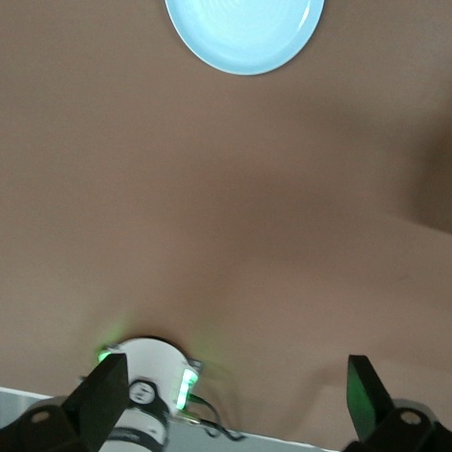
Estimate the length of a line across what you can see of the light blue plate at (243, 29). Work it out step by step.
Physical size ≈ 15.6 cm
Edges: (181, 37), (310, 37)
Apparent size = 310 - 181 = 129 px
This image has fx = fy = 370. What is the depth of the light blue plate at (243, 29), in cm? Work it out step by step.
Distance = focal length · physical size / apparent size = 370 · 15.6 / 129 = 44.7 cm
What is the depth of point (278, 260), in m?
0.63
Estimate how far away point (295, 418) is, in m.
0.84
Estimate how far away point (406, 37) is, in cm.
46.5
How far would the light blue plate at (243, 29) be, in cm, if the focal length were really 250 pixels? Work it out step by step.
Distance = focal length · physical size / apparent size = 250 · 15.6 / 129 = 30.2 cm
